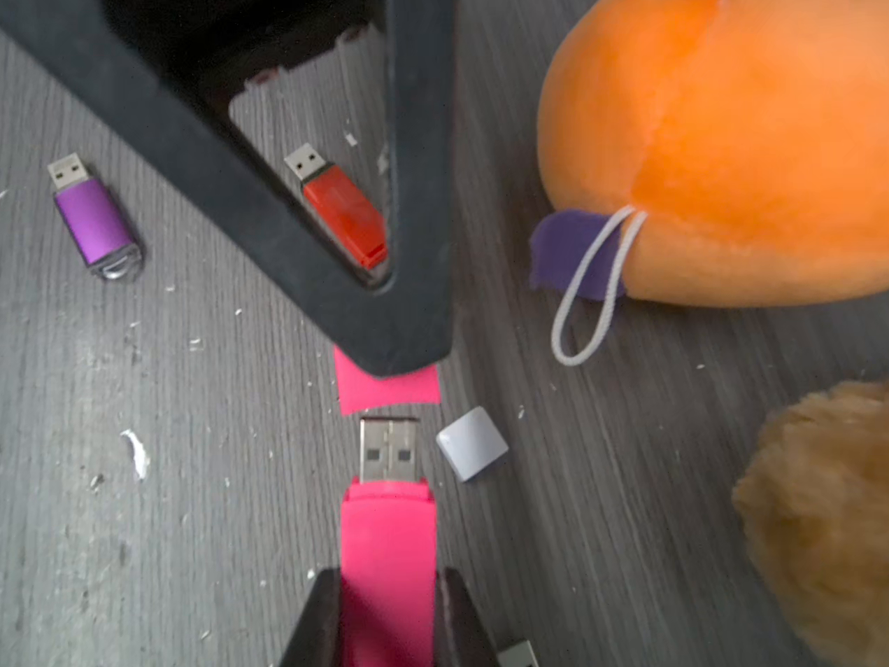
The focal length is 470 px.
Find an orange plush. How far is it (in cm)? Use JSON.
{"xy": [793, 110], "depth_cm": 10.0}
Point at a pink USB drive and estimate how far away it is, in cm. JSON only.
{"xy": [387, 555], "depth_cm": 8.6}
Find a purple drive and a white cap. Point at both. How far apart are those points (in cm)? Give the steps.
Purple drive: at (97, 222), depth ≈ 16.8 cm
White cap: at (471, 453), depth ≈ 14.8 cm
Gap in the image plane ≈ 14.9 cm
Depth gap = 16.8 − 14.8 = 2.0 cm
Straight-line distance = √(gap in the image plane² + depth gap²) = √(14.9² + 2.0²) = 15.0 cm
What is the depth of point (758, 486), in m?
0.124
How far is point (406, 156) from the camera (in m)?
0.068
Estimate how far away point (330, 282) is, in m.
0.074
